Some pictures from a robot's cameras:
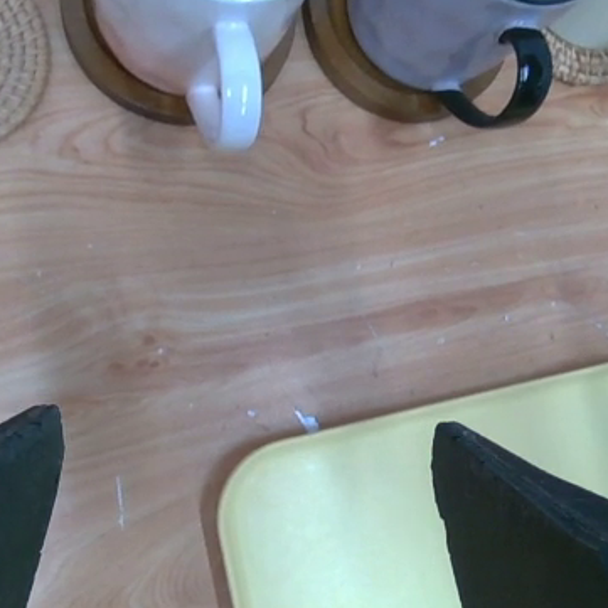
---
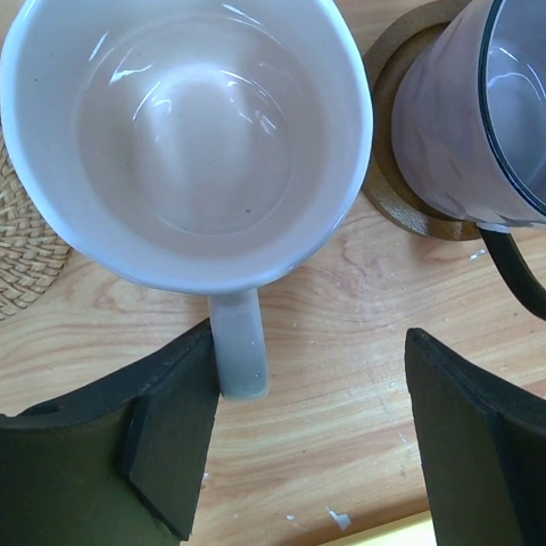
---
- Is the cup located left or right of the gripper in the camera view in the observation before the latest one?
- left
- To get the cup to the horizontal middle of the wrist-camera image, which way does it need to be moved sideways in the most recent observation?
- right
